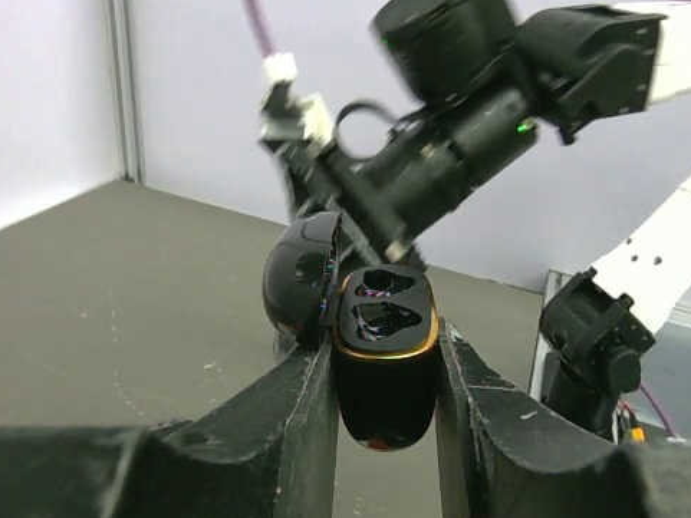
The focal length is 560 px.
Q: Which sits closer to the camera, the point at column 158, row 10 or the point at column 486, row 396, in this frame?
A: The point at column 486, row 396
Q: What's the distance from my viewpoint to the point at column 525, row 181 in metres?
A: 0.762 m
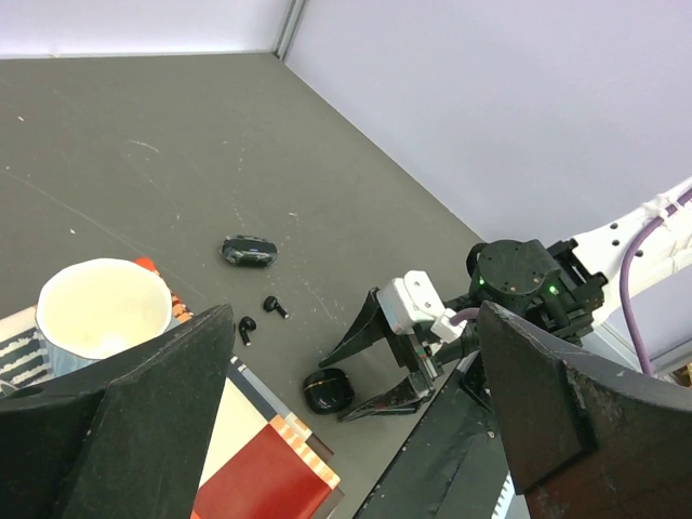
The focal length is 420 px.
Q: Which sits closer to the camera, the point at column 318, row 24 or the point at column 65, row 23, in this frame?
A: The point at column 65, row 23
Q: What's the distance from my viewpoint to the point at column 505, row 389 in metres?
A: 0.122 m
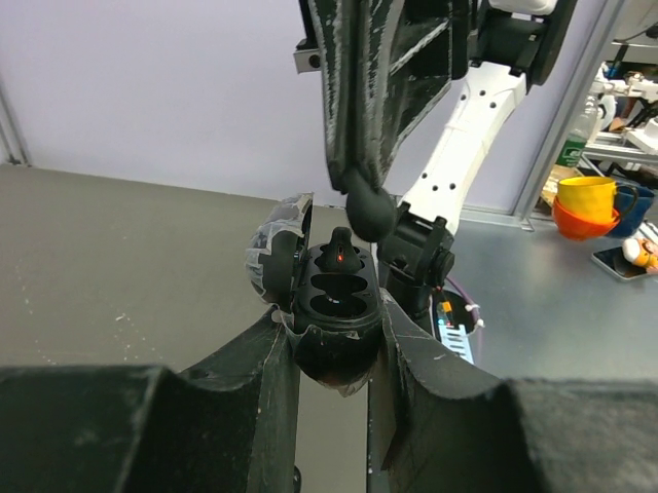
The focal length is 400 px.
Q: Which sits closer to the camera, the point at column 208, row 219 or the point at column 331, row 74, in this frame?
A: The point at column 331, row 74
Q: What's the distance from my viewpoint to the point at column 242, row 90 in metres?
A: 0.702 m
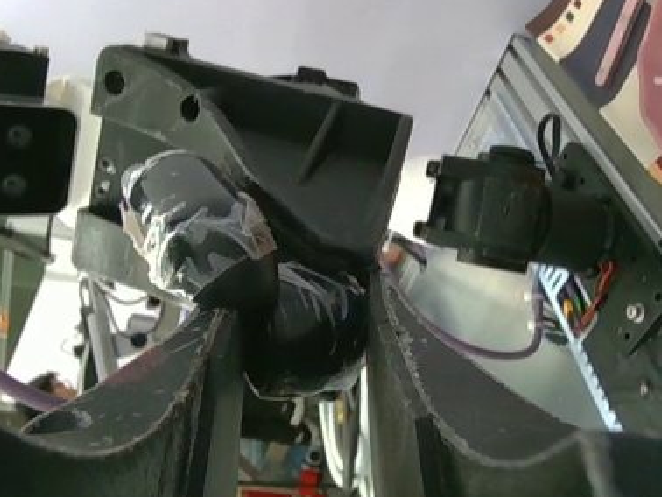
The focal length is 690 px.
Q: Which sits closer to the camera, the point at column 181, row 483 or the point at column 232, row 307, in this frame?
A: The point at column 181, row 483
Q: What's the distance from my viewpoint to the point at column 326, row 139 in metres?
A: 0.193 m
